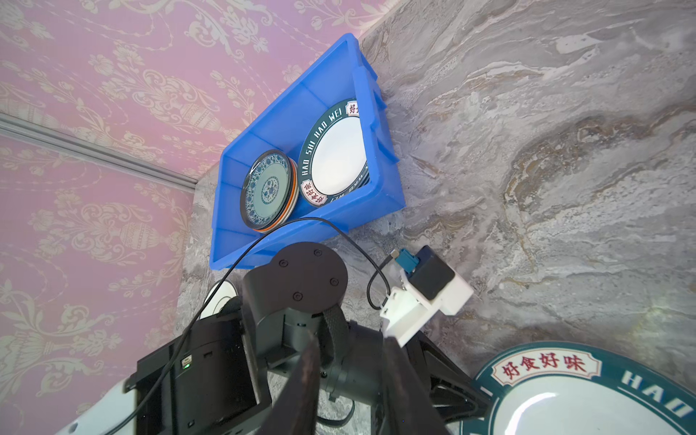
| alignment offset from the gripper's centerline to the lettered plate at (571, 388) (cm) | right 18.1, down 12.1 |
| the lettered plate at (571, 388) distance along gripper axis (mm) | 52 |
